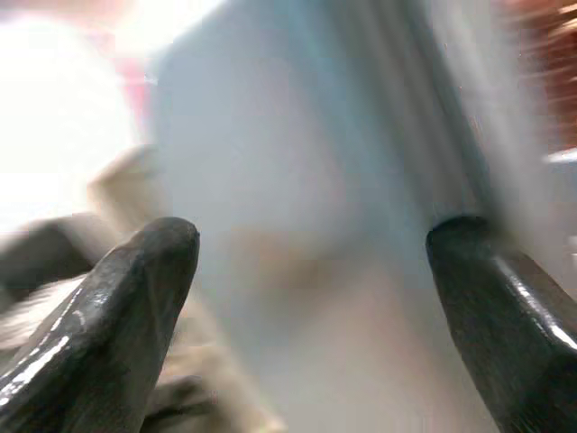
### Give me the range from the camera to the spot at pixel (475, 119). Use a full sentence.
The spot at pixel (475, 119) has a depth from the camera of 0.083 meters.

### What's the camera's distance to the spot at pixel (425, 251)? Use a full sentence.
Along the camera's viewing axis, the spot at pixel (425, 251) is 0.098 meters out.

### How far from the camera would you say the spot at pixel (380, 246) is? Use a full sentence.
The spot at pixel (380, 246) appears at a camera distance of 0.102 meters.

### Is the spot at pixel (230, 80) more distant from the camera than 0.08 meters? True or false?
True

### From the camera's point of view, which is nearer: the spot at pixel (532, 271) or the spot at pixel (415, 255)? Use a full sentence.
In the comparison between the spot at pixel (532, 271) and the spot at pixel (415, 255), the closer to the camera is the spot at pixel (532, 271).

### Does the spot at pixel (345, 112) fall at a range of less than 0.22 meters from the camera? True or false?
True

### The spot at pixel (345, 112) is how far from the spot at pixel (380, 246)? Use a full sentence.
In the real scene, the spot at pixel (380, 246) and the spot at pixel (345, 112) are separated by 0.038 meters, point to point.

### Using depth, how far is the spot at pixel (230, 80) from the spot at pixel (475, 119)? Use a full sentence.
The 3D distance between the spot at pixel (230, 80) and the spot at pixel (475, 119) comes to 0.064 meters.

